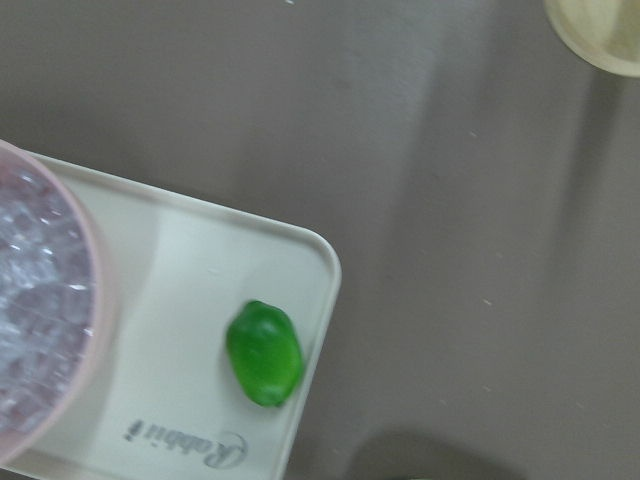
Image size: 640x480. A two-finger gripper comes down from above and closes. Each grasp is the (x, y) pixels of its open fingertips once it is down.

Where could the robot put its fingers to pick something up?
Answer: [[223, 367], [313, 330]]

